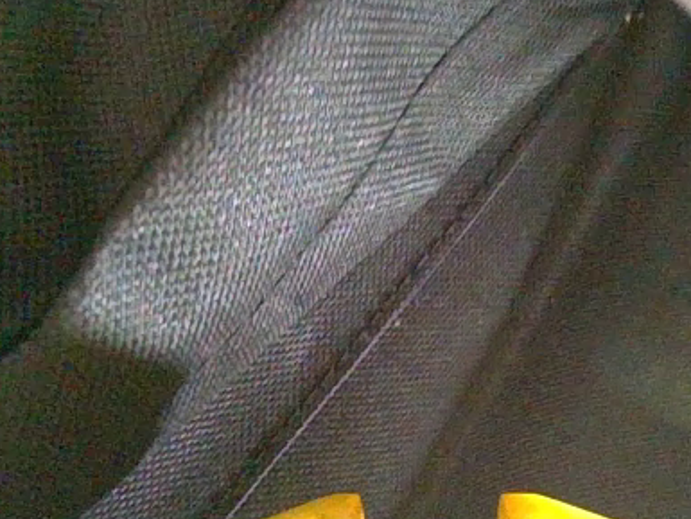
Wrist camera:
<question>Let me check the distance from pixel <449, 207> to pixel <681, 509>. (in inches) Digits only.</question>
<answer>3.6</answer>
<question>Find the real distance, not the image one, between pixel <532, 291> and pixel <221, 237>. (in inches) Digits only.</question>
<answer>2.8</answer>
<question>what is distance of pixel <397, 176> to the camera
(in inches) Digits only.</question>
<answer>3.9</answer>
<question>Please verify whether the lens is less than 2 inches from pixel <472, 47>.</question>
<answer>No.</answer>
